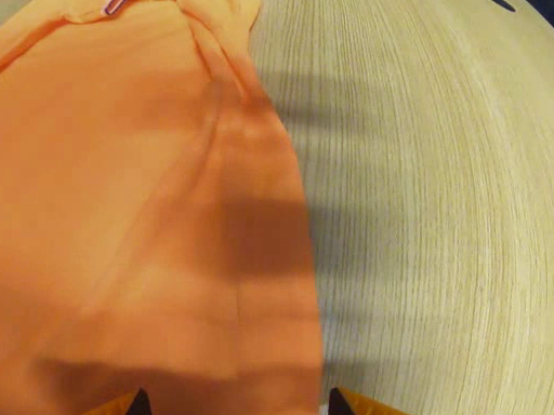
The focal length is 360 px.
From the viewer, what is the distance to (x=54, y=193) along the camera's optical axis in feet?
0.491

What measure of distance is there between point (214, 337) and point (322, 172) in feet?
0.348

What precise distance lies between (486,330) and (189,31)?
10.85 inches

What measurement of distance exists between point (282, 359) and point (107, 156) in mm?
141

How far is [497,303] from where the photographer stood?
0.162 metres

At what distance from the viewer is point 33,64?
177 millimetres

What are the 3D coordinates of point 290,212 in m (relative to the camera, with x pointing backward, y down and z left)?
(-0.166, 0.003, -0.007)

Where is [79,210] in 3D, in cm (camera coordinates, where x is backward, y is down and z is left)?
(-14.9, -0.1, 9.5)

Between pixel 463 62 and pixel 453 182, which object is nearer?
pixel 453 182

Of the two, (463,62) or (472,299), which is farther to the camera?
(463,62)

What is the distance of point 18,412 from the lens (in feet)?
0.339

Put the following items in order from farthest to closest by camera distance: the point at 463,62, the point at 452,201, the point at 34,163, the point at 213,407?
the point at 463,62 → the point at 452,201 → the point at 34,163 → the point at 213,407

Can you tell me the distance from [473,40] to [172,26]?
0.287m

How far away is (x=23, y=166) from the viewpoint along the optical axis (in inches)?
5.98

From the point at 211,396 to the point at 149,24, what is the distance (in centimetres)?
26.1

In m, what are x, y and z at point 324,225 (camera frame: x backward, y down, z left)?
(-0.166, 0.009, -0.023)

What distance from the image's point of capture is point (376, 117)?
19.8 centimetres

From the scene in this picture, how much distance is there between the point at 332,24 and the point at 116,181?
0.708ft

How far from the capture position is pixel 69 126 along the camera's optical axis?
16.4 cm

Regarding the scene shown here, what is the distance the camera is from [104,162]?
0.160 meters

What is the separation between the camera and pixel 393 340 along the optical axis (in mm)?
148

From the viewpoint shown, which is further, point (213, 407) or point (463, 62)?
point (463, 62)

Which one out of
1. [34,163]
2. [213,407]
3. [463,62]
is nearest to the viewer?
[213,407]
